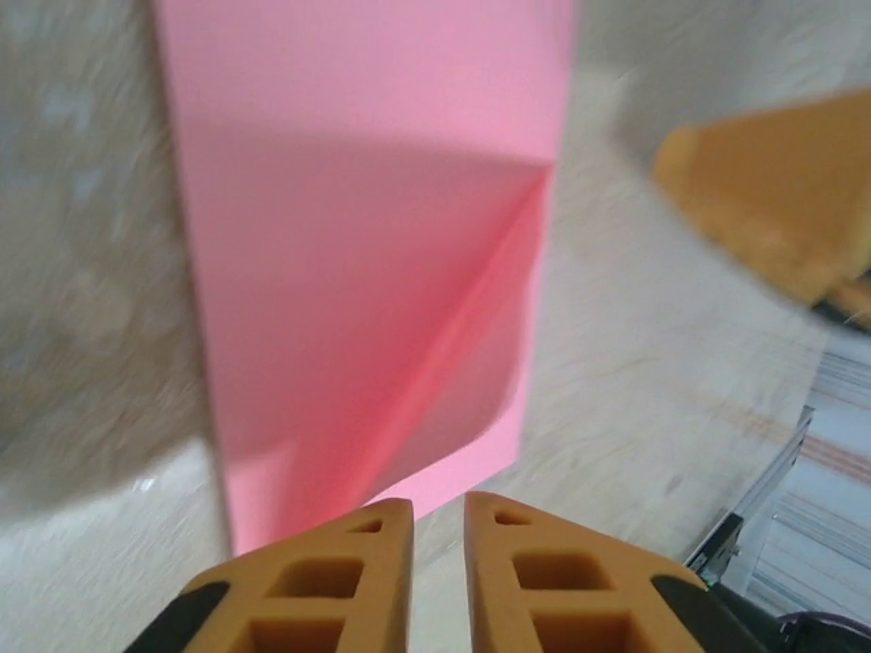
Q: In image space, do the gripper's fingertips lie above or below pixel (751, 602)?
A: Above.
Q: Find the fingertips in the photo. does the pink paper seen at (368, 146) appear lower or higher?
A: Higher.
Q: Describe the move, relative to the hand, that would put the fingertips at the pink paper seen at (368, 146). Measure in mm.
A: Left: 13 mm; up: 58 mm; forward: 37 mm.
